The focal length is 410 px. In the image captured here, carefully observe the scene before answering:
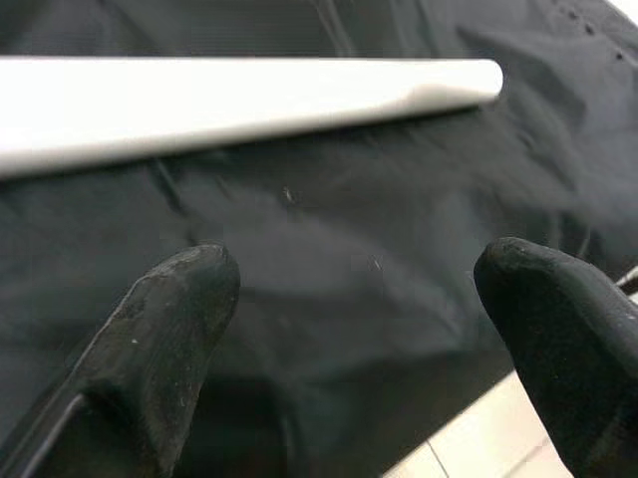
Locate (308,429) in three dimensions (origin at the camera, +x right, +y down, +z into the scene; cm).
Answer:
(-0.5, 6.6, 13.9)

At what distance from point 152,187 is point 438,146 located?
0.446ft

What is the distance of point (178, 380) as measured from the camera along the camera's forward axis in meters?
0.069

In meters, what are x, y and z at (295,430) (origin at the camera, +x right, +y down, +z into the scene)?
(-0.009, 0.065, 0.136)

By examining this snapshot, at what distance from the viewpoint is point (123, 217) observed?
0.135 meters

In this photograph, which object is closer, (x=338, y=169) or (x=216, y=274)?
(x=216, y=274)

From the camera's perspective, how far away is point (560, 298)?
7.1 centimetres

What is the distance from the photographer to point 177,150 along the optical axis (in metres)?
0.149

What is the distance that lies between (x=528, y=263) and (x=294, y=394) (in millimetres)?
91

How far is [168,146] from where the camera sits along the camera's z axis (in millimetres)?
145

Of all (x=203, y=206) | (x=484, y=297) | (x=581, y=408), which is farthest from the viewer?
(x=203, y=206)

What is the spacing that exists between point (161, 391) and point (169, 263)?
0.083 feet

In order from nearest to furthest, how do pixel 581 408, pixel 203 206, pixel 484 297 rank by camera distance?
pixel 581 408 < pixel 484 297 < pixel 203 206

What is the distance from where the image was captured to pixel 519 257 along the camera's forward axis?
85 millimetres

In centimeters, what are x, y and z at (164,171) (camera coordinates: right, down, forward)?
(-5.7, -2.4, 14.6)

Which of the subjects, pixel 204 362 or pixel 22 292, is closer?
pixel 204 362

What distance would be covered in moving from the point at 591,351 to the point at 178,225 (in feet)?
0.399

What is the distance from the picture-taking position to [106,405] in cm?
5.4

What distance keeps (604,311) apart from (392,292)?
108 mm

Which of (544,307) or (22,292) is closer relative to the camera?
(544,307)

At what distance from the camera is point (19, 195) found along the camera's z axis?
132mm

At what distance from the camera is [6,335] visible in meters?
0.112
